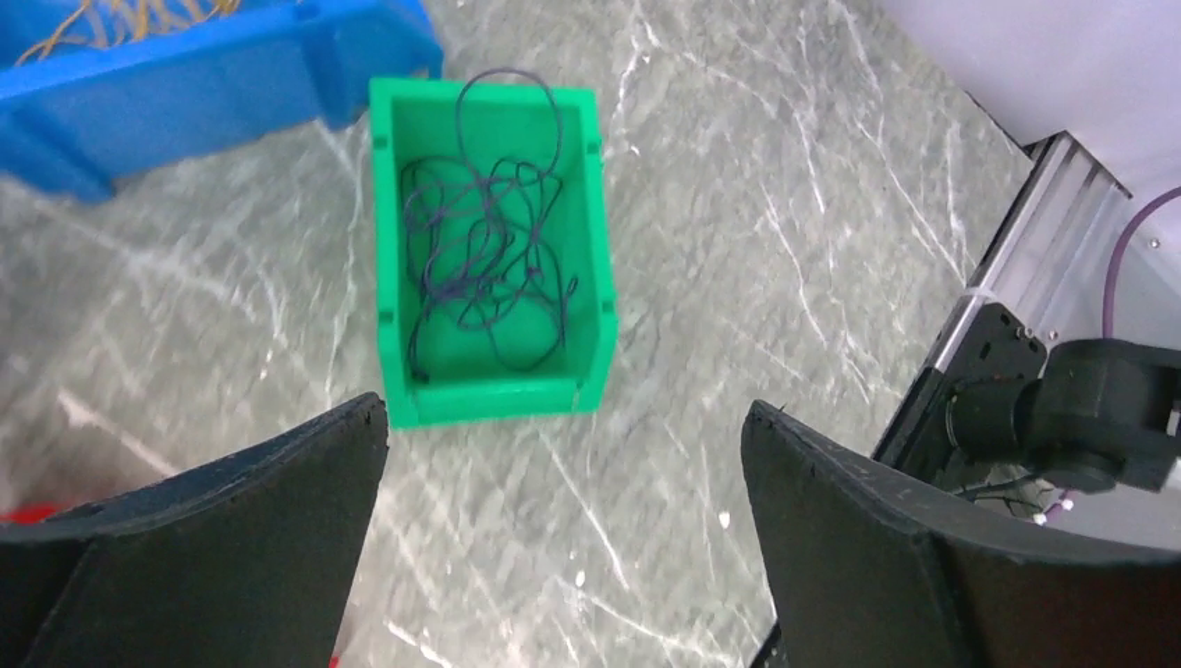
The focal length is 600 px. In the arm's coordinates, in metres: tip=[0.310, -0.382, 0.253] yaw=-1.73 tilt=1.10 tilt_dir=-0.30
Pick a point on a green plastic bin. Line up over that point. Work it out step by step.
Green plastic bin: at (474, 390)
Where the gripper would land: (475, 433)
Offset right in the picture: about -0.006 m
Offset up in the picture: about 0.021 m
Picture right, in the arm's axes = (cos(yaw), sin(yaw)) = (cos(-1.73), sin(-1.73)) = (-0.159, -0.987)
Picture up, in the arm's axes = (-sin(yaw), cos(yaw)) = (0.987, -0.159)
Move = offset right * picture right + offset up * picture up = -0.006 * (-0.159, -0.987) + 0.021 * (0.987, -0.159) = (0.022, 0.003) m
Goal = tip + move = (0.310, -0.382) + (0.022, 0.003) = (0.332, -0.379) m
Length of the move = sqrt(0.022^2 + 0.003^2) = 0.022 m
Already lined up (within 0.02 m)? 0.022 >= 0.02, so no
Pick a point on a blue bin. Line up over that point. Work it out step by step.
Blue bin: at (128, 107)
Where the gripper would land: (475, 433)
Offset right in the picture: about -0.175 m
Offset up in the picture: about 0.143 m
Picture right, in the arm's axes = (cos(yaw), sin(yaw)) = (cos(-1.73), sin(-1.73)) = (-0.159, -0.987)
Picture up, in the arm's axes = (-sin(yaw), cos(yaw)) = (0.987, -0.159)
Move = offset right * picture right + offset up * picture up = -0.175 * (-0.159, -0.987) + 0.143 * (0.987, -0.159) = (0.169, 0.150) m
Goal = tip + move = (0.310, -0.382) + (0.169, 0.150) = (0.479, -0.232) m
Length of the move = sqrt(0.169^2 + 0.150^2) = 0.226 m
Already lined up (within 0.02 m)? 0.226 >= 0.02, so no
